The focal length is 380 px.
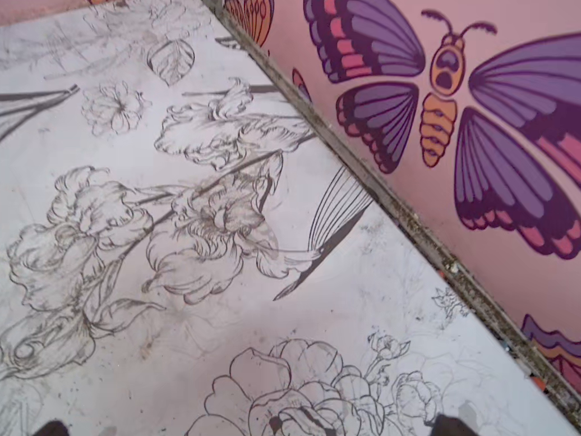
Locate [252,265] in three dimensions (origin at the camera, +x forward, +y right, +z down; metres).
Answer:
(0.247, -0.027, 0.029)

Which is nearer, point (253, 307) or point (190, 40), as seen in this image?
point (253, 307)

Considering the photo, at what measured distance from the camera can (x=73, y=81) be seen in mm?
318

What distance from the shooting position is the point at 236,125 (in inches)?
12.53

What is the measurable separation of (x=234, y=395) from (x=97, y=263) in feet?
0.380

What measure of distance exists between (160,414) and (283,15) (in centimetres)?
35.1

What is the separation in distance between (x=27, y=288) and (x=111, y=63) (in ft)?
0.708

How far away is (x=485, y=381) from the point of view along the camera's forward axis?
0.749ft

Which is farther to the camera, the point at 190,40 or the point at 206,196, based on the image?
the point at 190,40

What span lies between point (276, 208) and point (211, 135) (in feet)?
0.278

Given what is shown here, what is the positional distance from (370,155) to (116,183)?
0.219 meters

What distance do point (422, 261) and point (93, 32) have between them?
360 mm

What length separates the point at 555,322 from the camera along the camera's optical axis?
262 millimetres

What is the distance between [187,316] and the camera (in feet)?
0.726

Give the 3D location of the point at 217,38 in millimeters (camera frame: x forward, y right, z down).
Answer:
(385, -77, -171)

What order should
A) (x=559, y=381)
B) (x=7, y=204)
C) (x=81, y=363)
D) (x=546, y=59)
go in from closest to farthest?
(x=81, y=363)
(x=546, y=59)
(x=7, y=204)
(x=559, y=381)

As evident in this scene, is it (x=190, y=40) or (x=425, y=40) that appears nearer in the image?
(x=425, y=40)

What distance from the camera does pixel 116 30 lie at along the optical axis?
36.6 centimetres

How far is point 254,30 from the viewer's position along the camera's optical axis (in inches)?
16.94

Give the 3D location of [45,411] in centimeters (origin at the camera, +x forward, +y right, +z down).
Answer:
(18.0, -12.7, 9.3)

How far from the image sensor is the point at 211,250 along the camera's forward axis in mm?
249

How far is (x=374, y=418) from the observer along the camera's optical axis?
0.679ft

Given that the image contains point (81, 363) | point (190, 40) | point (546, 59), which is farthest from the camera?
point (190, 40)
